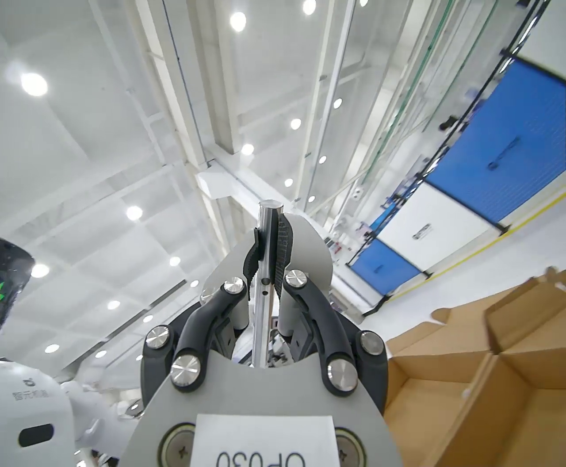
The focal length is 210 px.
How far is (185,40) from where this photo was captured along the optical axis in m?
2.27

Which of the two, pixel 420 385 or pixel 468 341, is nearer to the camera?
pixel 468 341

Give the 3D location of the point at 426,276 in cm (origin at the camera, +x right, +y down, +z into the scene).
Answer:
(253.1, 75.3, 328.3)

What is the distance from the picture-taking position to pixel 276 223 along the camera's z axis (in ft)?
0.38

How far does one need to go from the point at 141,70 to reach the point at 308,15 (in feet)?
7.58

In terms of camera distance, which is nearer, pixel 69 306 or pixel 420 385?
pixel 420 385

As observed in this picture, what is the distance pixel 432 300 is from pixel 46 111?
467.2 centimetres

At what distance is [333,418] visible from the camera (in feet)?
0.16

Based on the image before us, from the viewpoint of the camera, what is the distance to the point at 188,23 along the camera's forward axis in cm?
218.3

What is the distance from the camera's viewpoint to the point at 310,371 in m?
0.06

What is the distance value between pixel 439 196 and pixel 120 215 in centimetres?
434.7

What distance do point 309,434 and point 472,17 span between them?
576.3cm

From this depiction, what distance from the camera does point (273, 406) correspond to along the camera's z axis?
0.05m

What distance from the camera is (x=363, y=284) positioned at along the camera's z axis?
4.03 metres

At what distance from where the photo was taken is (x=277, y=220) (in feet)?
0.38

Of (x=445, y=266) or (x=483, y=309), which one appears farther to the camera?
(x=445, y=266)

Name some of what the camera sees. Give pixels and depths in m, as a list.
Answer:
- rod (267,265): 0.124 m

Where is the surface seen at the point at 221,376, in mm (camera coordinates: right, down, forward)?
(-13, 40, 58)
